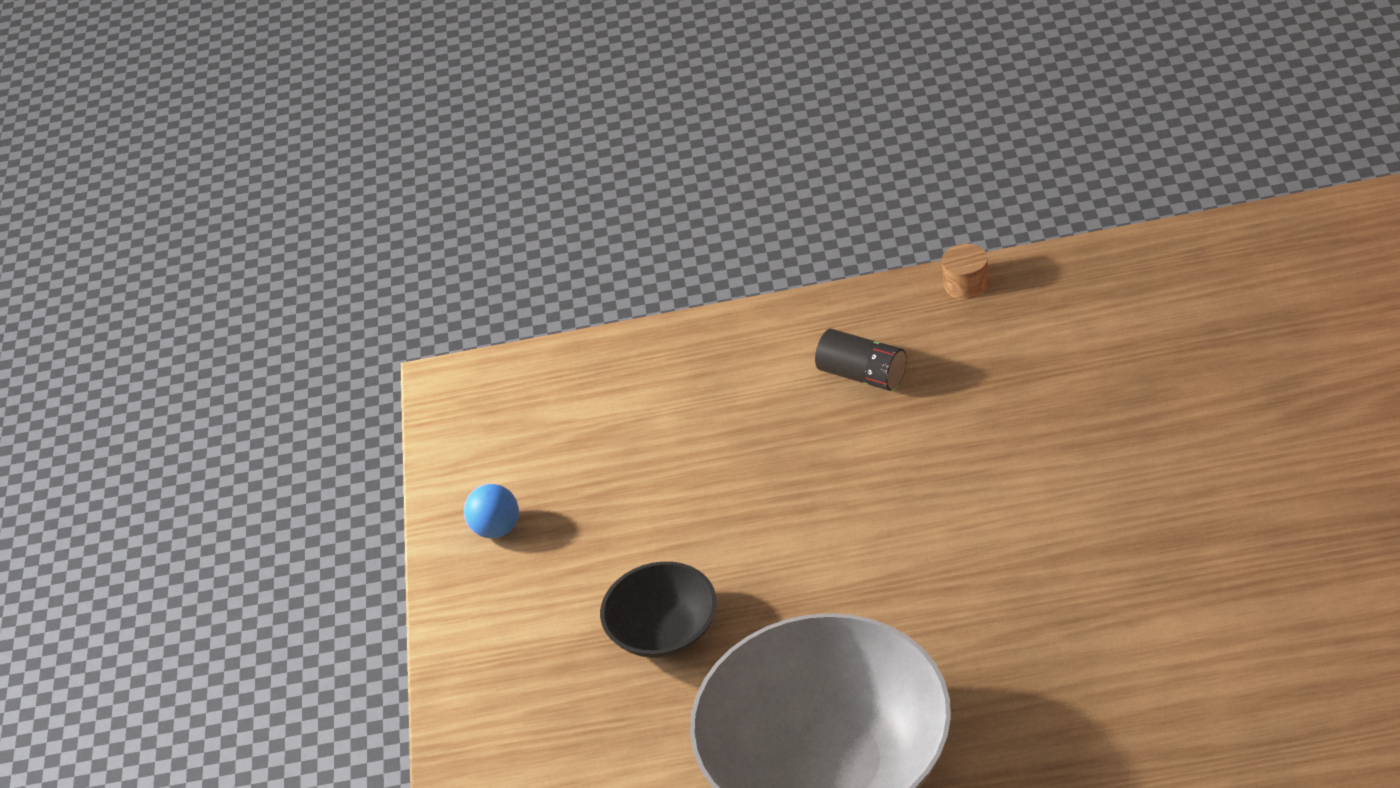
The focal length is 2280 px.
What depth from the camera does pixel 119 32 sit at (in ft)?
12.228

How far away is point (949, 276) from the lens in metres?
1.760

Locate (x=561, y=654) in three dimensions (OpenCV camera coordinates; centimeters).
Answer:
(-9.6, 18.1, 158.3)

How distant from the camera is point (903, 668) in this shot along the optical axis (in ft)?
4.884

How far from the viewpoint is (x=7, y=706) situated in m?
2.743

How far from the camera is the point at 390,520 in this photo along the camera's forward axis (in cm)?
286.1

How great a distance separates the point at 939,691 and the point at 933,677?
1.2 centimetres

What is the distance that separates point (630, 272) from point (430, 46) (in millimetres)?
669

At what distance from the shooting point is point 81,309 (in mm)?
3245

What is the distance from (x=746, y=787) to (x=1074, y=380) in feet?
1.401

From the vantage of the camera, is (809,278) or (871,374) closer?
(871,374)

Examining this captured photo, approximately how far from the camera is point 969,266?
1756mm

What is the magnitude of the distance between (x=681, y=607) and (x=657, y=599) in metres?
0.019

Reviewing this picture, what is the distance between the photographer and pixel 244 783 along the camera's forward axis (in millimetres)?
2606

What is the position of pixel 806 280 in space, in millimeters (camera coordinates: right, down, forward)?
(143, -152, 3053)

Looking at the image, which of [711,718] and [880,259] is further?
[880,259]
